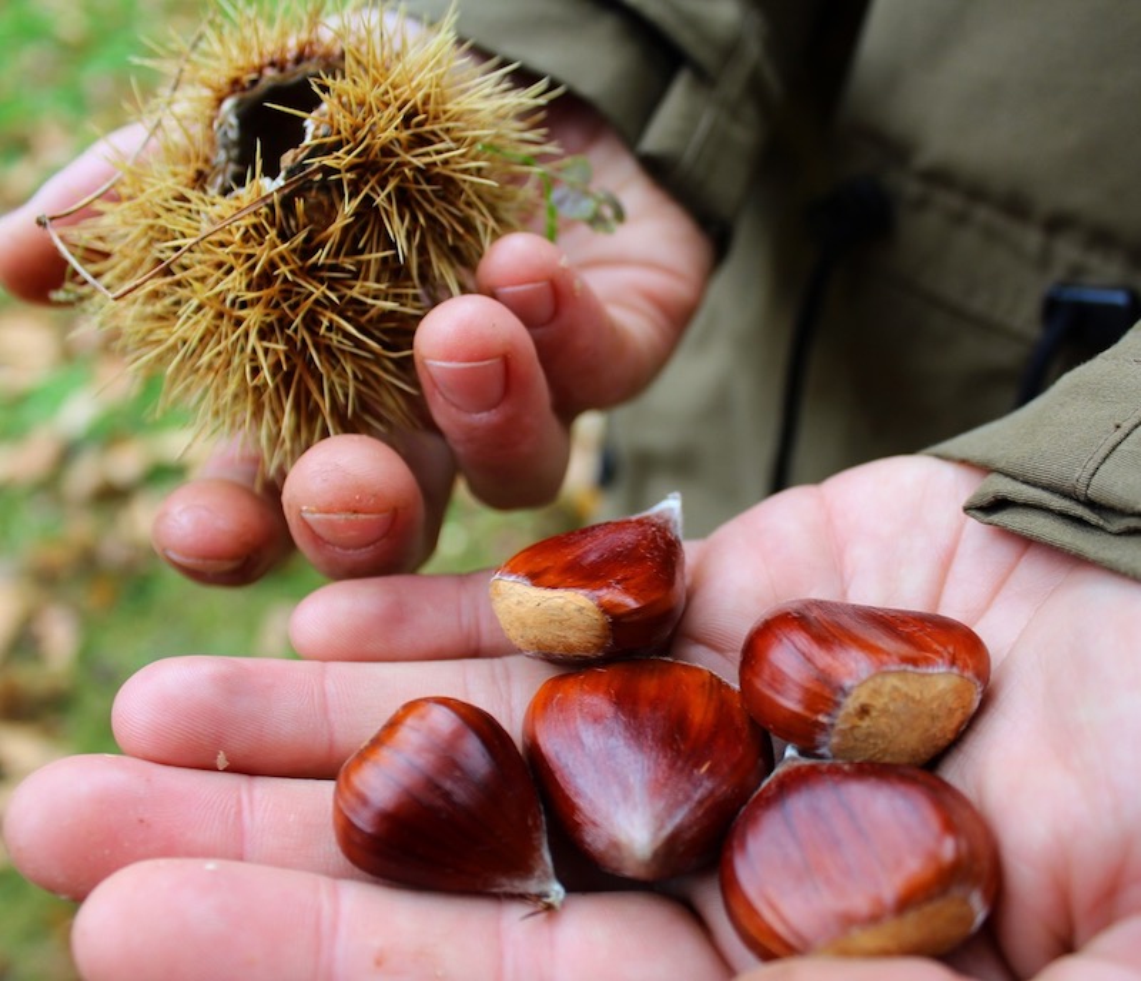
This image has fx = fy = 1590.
Between point 504,474 and the glossy brown chestnut seen at 857,864, the object deeper in the scene is point 504,474.
The z-distance from the camera to point 504,699 is 21.9 centimetres.
The distance from the camera to point 374,235 is 21.9 centimetres.
Point 244,494 has a depth from the camera of 24.5 centimetres.
The straight-line distance between point 244,494 and the glossy brown chestnut seen at 857,864 is 11.4 centimetres.
